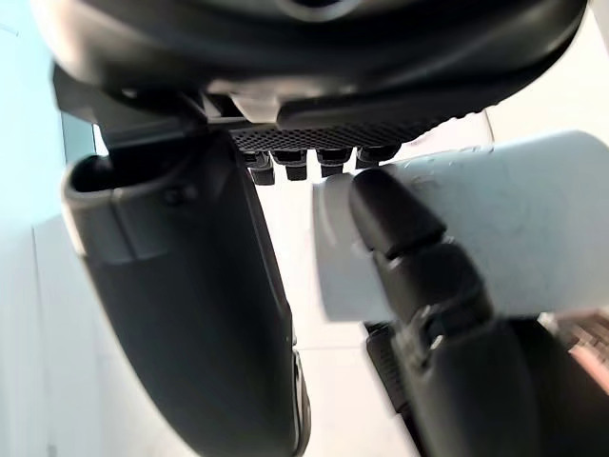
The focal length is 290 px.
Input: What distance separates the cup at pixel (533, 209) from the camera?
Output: 3.8in.
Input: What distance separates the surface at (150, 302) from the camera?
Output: 2.1in.
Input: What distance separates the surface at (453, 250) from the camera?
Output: 3.1in.
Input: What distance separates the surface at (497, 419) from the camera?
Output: 2.6in.
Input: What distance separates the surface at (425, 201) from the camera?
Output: 4.0in.
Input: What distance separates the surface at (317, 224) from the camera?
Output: 4.4in.
